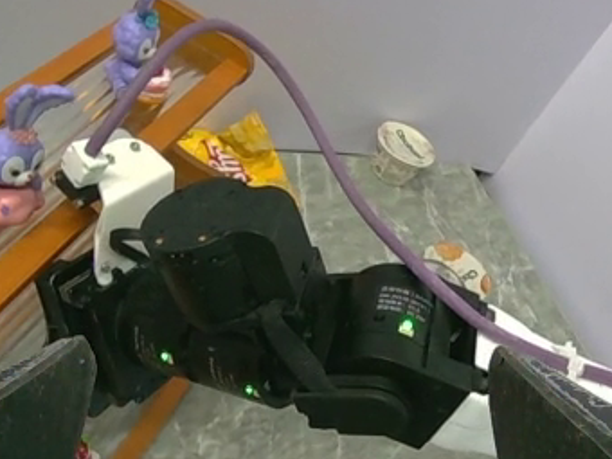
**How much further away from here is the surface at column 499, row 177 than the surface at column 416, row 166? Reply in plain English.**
The surface at column 499, row 177 sits 0.163 m further back.

